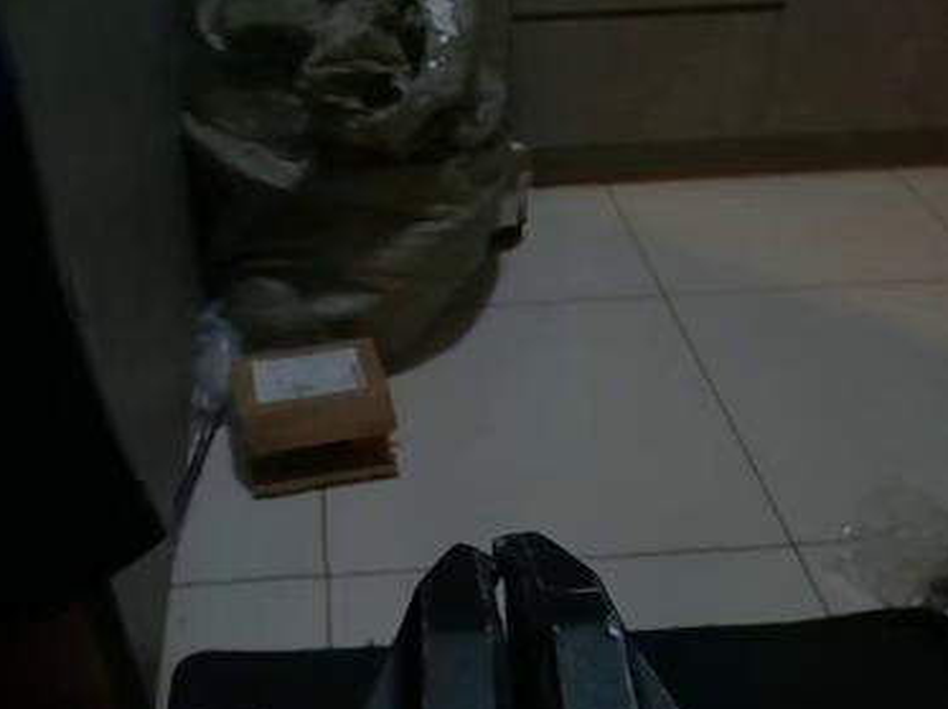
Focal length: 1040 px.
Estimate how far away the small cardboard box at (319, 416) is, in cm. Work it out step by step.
Physical size ≈ 20.4 cm
Edges: (233, 429), (392, 406)
Size in the image = √((392 − 233)² + (429 − 406)²) = 161 px
Depth = focal length × physical size ÷ size in the image = 1040 × 20.4 ÷ 161 = 131.8 cm
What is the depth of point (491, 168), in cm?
152.3
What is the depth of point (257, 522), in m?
1.31
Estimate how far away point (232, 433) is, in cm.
144.7
